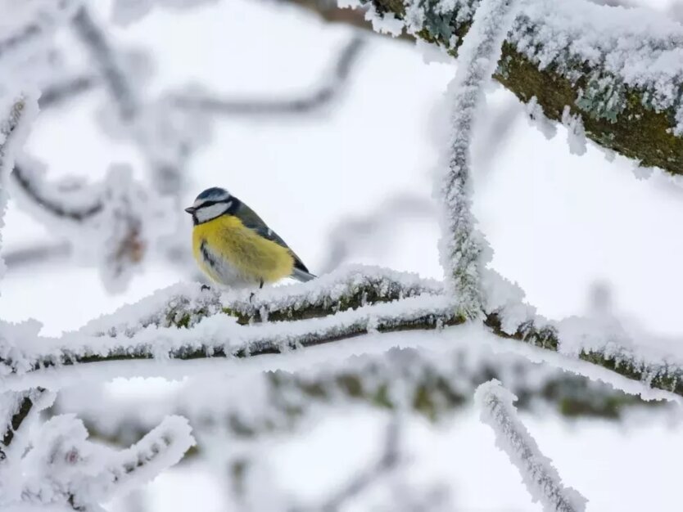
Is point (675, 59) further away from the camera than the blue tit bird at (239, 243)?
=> Nope.
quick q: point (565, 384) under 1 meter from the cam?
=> Yep.
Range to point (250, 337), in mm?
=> That's 593 millimeters.
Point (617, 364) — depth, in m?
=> Close to 0.571 meters.
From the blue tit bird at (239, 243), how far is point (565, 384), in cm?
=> ~27.5 centimeters
